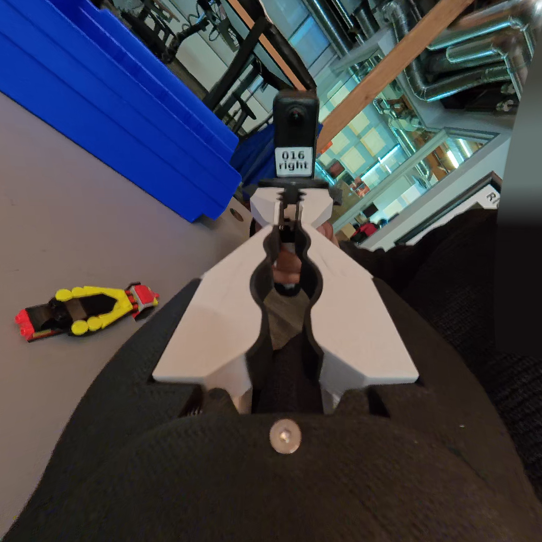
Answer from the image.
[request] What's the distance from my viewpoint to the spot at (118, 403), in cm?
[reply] 6.4
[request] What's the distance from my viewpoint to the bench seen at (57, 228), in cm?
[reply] 22.3
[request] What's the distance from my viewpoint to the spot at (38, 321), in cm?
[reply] 16.2
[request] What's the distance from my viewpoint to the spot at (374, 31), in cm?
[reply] 392.8
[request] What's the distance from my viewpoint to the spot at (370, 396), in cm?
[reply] 6.3
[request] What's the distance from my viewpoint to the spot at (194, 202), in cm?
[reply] 35.6
